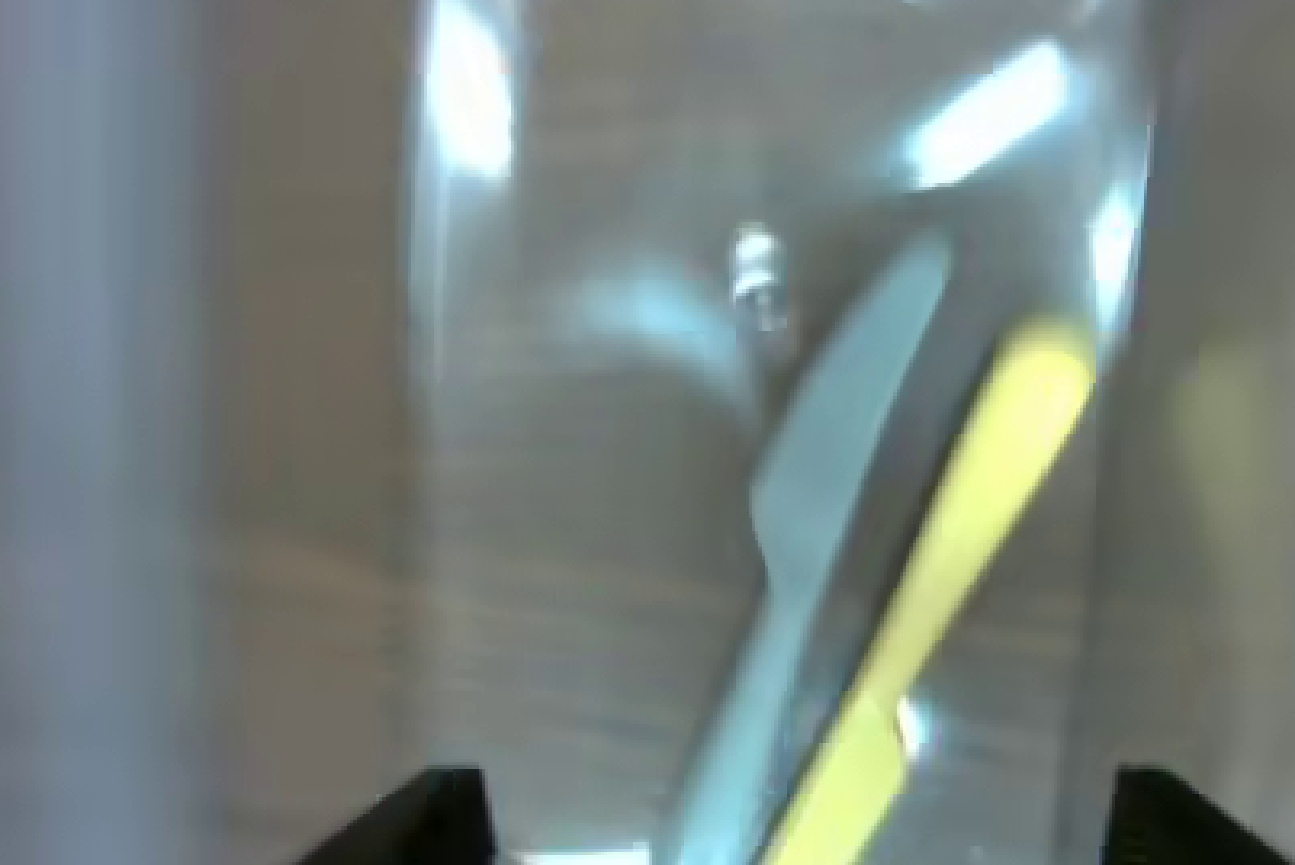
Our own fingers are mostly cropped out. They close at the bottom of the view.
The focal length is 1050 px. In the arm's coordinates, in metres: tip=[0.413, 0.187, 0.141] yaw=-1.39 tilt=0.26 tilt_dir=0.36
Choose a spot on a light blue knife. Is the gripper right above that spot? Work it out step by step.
Light blue knife: pixel (804, 528)
Where the gripper would land: (811, 485)
Error right in the image ≈ -0.002 m
Error up in the image ≈ -0.010 m
Image right, in the arm's axes = (cos(yaw), sin(yaw)) = (cos(-1.39), sin(-1.39)) = (0.180, -0.984)
Image up, in the arm's axes = (-sin(yaw), cos(yaw)) = (0.984, 0.180)
Move = error right × image right + error up × image up = -0.002 × (0.180, -0.984) + (-0.010) × (0.984, 0.180) = (-0.010, 0.000) m
Target = tip + move = (0.413, 0.187) + (-0.010, 0.000) = (0.403, 0.187) m
Length of the move = √((-0.010)² + 0.000²) = 0.010 m
Lined up (within 0.02 m)? 0.010 < 0.02, so yes
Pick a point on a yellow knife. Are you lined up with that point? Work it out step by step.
Yellow knife: pixel (939, 593)
Where the gripper would land: (811, 485)
Error right in the image ≈ 0.029 m
Error up in the image ≈ -0.025 m
Image right, in the arm's axes = (cos(yaw), sin(yaw)) = (cos(-1.39), sin(-1.39)) = (0.180, -0.984)
Image up, in the arm's axes = (-sin(yaw), cos(yaw)) = (0.984, 0.180)
Move = error right × image right + error up × image up = 0.029 × (0.180, -0.984) + (-0.025) × (0.984, 0.180) = (-0.019, -0.033) m
Target = tip + move = (0.413, 0.187) + (-0.019, -0.033) = (0.394, 0.154) m
Length of the move = √((-0.019)² + (-0.033)²) = 0.038 m
Lined up (within 0.02 m)? 0.038 ≥ 0.02, so no
